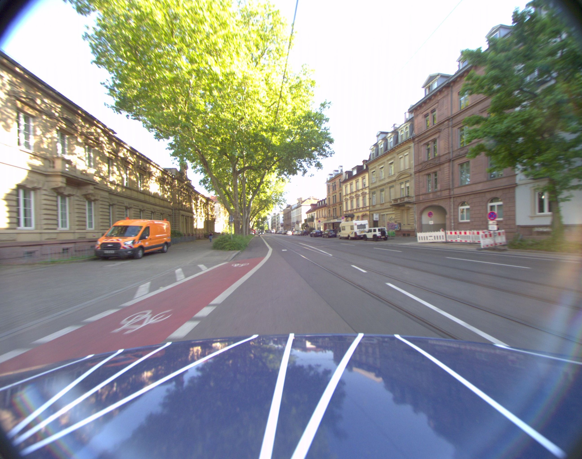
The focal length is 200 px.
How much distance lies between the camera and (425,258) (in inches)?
429

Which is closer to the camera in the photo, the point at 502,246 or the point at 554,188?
the point at 554,188

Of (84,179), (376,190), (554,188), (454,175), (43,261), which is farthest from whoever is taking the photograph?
(376,190)

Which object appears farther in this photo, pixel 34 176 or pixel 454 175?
pixel 454 175

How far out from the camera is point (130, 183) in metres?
21.0

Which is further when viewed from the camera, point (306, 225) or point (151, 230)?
point (306, 225)

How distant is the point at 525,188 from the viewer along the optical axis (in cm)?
1566

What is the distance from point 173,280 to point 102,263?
7339mm

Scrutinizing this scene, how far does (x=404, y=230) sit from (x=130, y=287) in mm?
29764

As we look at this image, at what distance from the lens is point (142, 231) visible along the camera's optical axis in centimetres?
1248

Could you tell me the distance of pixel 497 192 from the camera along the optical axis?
17.4 meters

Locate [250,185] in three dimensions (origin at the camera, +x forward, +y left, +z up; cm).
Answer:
(3462, 707, 784)

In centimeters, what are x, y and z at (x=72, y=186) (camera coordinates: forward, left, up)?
(1384, 1489, 309)

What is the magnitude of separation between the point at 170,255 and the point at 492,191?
26.7m

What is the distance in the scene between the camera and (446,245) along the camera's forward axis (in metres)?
17.8

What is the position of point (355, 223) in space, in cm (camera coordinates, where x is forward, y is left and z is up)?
(2920, -899, 113)

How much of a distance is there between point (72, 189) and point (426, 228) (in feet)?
112

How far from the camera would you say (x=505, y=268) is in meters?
7.85

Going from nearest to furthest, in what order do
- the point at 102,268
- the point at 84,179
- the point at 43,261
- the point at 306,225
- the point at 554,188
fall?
1. the point at 102,268
2. the point at 554,188
3. the point at 43,261
4. the point at 84,179
5. the point at 306,225

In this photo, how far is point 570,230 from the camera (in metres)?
13.4

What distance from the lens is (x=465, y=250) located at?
47.2ft

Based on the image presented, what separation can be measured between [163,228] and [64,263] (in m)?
5.29

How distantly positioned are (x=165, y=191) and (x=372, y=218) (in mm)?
33145
